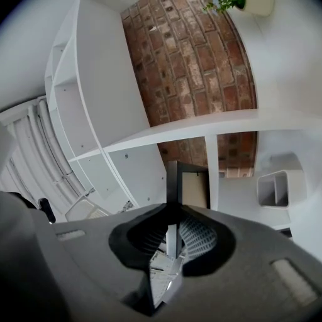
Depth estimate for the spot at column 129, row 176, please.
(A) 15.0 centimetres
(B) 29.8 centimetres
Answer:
(B) 29.8 centimetres
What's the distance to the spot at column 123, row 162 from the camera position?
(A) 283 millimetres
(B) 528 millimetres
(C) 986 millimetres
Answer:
(A) 283 millimetres
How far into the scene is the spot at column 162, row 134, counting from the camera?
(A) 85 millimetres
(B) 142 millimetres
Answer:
(B) 142 millimetres
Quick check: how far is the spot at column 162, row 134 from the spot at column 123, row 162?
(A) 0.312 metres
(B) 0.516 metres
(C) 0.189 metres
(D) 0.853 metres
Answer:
(C) 0.189 metres
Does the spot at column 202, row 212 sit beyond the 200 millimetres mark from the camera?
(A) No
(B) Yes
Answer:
(A) No
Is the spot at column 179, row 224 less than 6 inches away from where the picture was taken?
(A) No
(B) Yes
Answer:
(B) Yes
